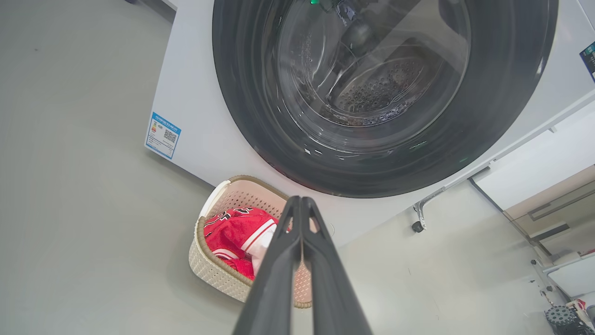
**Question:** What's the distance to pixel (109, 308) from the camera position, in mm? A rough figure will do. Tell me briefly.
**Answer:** Roughly 347 millimeters.

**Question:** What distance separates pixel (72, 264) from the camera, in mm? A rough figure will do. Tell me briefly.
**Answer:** Close to 338 millimeters.

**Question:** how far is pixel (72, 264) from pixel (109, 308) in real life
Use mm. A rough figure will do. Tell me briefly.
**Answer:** Approximately 90 millimeters.

